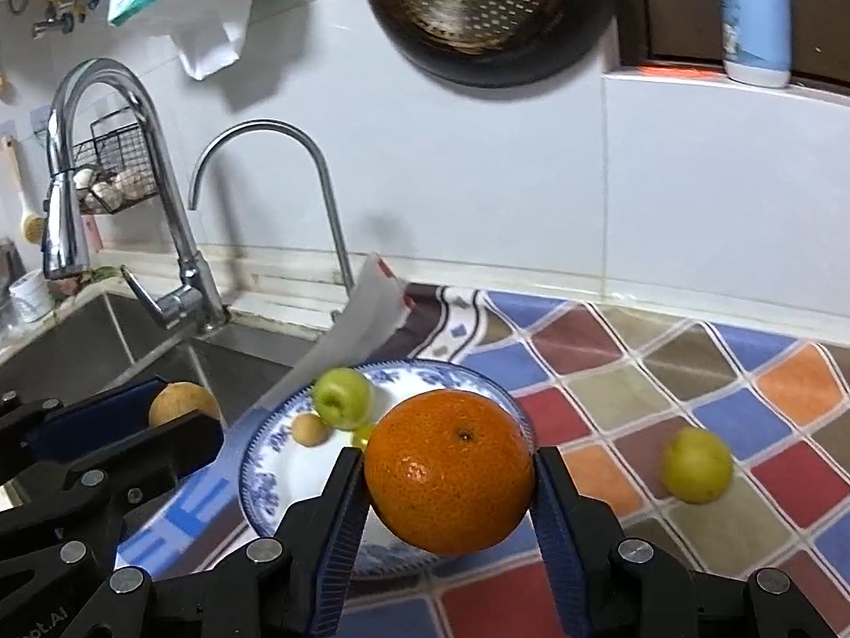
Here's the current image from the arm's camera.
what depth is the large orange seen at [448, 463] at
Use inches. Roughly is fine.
Approximately 4 inches.
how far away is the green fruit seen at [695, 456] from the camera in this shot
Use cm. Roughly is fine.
Approximately 27 centimeters.
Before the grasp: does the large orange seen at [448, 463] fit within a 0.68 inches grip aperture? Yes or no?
No.
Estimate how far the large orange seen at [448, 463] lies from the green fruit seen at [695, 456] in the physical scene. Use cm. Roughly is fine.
Approximately 23 centimeters.
